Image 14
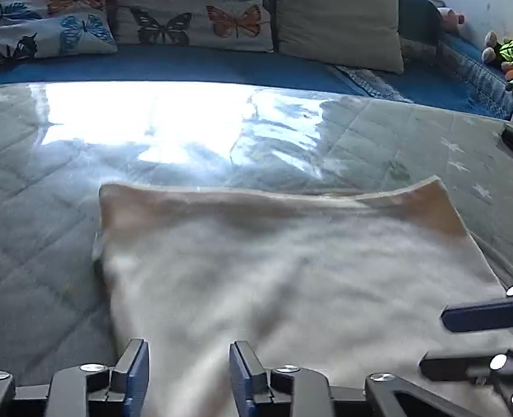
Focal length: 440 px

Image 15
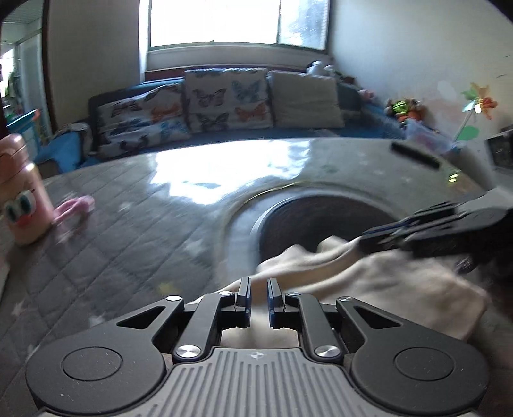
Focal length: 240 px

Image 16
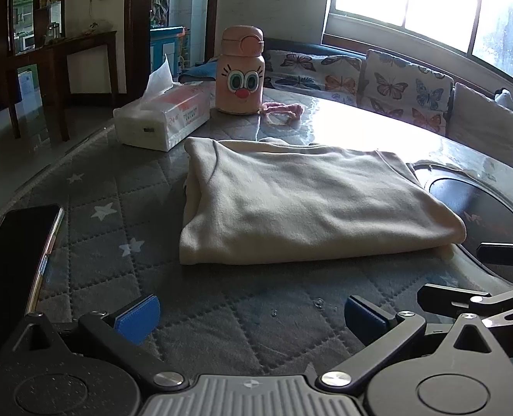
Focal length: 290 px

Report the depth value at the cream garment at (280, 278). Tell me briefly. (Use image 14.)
Estimated at 10.4 inches.
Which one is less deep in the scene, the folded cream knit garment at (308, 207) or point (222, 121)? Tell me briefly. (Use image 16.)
The nearer one is the folded cream knit garment at (308, 207).
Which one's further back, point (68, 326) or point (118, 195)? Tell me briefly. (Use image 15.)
My answer is point (118, 195).
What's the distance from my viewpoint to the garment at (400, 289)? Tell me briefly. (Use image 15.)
7.7 inches.
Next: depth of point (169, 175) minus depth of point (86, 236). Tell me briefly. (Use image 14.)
About 2.7 inches.
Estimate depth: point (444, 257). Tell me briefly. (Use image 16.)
9.6 inches.
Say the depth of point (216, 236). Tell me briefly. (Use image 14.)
10.8 inches from the camera.
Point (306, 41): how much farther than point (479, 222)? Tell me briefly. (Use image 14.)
Looks like 52.2 inches.
